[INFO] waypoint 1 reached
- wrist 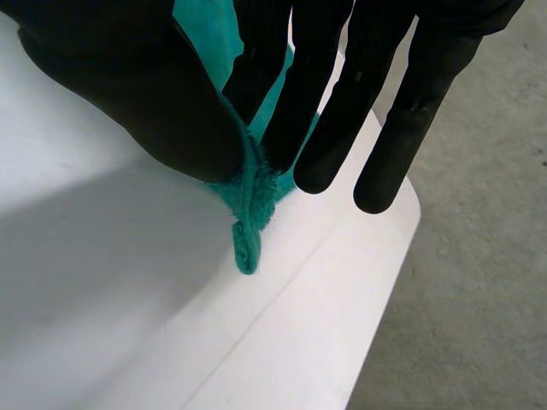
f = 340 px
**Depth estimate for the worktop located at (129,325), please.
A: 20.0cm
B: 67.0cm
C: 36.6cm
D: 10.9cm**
A

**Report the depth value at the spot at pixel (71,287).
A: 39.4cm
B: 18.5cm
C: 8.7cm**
B

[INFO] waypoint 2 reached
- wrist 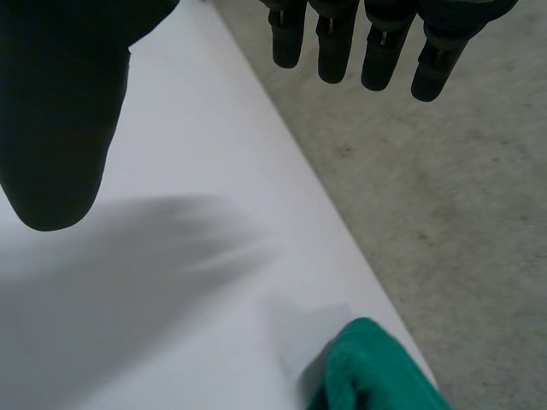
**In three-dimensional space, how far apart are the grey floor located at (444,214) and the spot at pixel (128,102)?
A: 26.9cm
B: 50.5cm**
B

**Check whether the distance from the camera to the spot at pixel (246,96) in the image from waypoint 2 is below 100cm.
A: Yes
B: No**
A

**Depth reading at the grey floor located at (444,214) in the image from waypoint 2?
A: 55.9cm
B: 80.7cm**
A

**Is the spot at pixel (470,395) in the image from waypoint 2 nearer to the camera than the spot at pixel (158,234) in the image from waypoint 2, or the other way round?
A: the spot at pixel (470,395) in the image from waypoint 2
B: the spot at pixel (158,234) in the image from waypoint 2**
B

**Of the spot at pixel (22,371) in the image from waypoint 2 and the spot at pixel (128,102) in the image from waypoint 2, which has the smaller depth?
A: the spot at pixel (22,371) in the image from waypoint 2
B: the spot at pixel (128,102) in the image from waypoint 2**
A

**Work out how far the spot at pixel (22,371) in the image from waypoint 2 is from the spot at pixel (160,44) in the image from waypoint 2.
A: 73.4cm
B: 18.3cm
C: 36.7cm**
C

